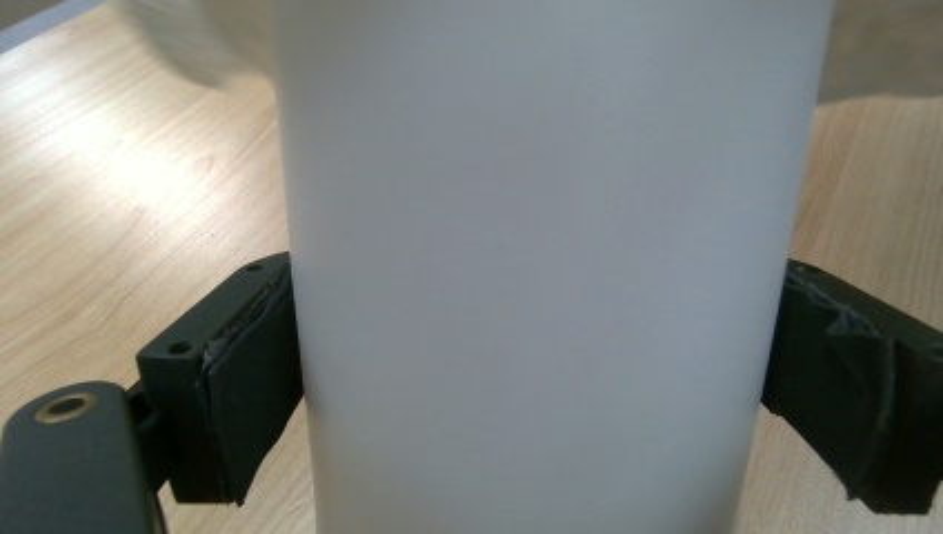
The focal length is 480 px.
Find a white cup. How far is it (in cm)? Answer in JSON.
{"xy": [546, 147], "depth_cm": 5.3}
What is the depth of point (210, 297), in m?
0.08
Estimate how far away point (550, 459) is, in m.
0.06
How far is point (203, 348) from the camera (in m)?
0.07
